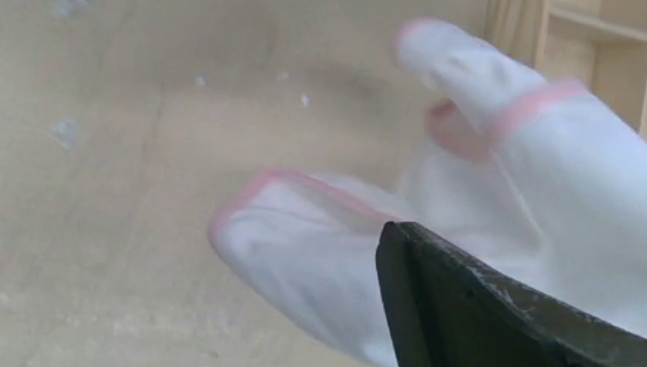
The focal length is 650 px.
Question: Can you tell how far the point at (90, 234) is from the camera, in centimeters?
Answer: 35 centimeters

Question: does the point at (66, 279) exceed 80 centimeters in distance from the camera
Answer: no

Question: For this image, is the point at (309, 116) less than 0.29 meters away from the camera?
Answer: no

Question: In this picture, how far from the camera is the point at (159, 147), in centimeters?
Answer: 37 centimeters

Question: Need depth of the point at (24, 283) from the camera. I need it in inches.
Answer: 13 inches

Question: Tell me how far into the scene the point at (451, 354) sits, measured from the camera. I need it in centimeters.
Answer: 12 centimeters

